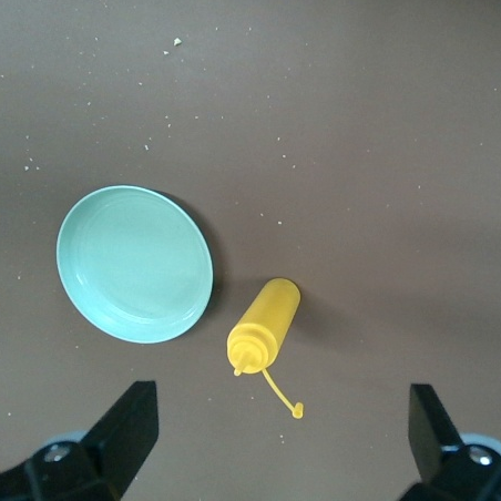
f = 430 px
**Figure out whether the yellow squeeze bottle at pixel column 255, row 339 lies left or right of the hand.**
Left

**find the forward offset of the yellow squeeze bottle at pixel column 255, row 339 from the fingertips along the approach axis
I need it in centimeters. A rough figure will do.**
22 centimeters

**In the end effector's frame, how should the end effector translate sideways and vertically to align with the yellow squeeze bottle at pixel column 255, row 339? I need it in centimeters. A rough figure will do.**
4 centimeters to the left and 6 centimeters down

